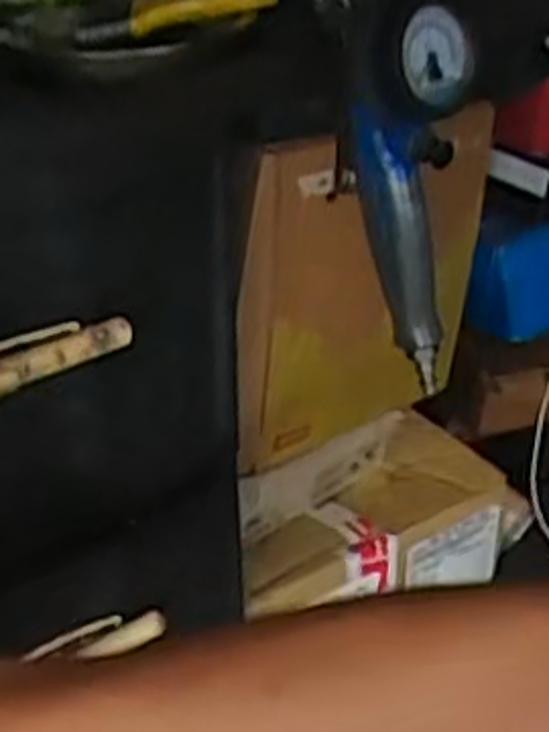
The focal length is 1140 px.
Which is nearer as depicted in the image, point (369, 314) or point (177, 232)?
point (177, 232)

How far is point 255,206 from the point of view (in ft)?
2.56

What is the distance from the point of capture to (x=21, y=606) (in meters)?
0.66

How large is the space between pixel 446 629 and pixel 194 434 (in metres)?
0.35

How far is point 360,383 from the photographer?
0.95 m

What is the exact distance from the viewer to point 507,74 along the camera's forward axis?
2.949 ft

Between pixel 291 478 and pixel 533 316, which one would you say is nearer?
pixel 291 478

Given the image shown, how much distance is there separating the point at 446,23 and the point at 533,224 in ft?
1.59

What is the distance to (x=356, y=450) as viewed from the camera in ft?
3.17

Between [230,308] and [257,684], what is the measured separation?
15.32 inches

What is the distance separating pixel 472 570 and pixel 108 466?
0.45 meters

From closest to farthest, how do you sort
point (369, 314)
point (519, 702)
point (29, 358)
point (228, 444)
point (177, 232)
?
point (519, 702) < point (29, 358) < point (177, 232) < point (228, 444) < point (369, 314)

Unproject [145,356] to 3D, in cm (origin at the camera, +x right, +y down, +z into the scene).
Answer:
(-7.5, -0.5, 65.9)

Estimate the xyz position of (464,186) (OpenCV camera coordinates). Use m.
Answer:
(0.150, -0.141, 0.941)

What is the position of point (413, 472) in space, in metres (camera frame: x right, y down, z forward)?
(0.120, 0.093, 0.993)

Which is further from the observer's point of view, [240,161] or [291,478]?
[291,478]

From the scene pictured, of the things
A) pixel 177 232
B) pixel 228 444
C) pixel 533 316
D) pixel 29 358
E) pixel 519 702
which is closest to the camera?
pixel 519 702

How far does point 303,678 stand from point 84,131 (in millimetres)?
334

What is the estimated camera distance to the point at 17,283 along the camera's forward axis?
1.896 ft

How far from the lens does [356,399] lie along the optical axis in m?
0.96

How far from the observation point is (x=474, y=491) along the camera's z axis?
100.7 cm

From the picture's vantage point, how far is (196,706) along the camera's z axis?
41.3cm

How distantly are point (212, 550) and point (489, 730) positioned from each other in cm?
36.4
